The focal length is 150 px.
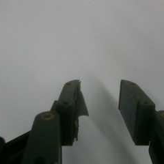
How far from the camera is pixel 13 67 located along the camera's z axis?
149 mm

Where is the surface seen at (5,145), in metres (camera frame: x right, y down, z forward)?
(-0.030, 0.025, 0.059)

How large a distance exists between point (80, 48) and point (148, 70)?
0.221ft

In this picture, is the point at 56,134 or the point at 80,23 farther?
the point at 80,23

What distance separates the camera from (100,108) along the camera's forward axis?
0.434 ft

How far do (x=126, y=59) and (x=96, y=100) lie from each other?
0.05 metres

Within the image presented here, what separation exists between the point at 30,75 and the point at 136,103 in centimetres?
10.7

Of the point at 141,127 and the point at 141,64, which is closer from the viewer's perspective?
the point at 141,127

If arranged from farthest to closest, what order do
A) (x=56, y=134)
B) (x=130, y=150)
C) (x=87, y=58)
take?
(x=87, y=58), (x=130, y=150), (x=56, y=134)

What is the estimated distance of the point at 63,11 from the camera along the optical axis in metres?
0.16

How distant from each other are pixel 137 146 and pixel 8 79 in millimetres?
133

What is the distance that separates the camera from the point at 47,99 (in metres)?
0.14

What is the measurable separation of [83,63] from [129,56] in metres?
0.04

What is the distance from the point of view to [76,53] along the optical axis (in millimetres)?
147

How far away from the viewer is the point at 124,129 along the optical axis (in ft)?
0.41

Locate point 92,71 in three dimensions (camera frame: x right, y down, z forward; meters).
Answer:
(0.010, -0.010, 0.141)

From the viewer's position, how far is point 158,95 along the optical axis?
0.428 ft

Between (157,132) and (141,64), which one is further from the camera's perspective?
(141,64)

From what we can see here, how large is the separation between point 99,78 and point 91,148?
61mm

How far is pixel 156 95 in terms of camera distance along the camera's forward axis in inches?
5.14

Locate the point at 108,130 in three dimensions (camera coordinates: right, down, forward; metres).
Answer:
(0.023, 0.041, 0.127)

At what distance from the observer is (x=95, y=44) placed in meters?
0.15

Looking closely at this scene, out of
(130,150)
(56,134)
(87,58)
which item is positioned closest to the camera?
(56,134)
